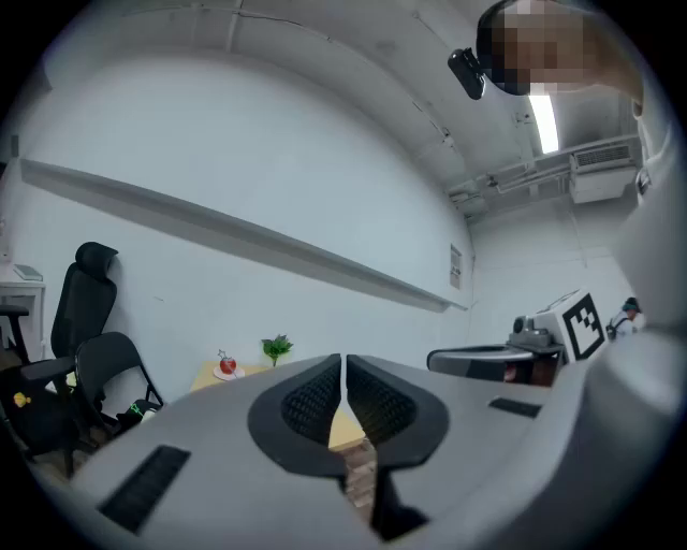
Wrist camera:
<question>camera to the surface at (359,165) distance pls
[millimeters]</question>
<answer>1186 mm.</answer>
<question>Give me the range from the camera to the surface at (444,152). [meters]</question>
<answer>1.567 m.</answer>
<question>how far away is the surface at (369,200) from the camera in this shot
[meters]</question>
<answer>1.198 m.</answer>
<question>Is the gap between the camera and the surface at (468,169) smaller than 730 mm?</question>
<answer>No.</answer>
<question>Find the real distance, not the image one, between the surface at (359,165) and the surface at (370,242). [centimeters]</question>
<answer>66.6 cm.</answer>
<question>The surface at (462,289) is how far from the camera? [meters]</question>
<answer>2.072 m.</answer>
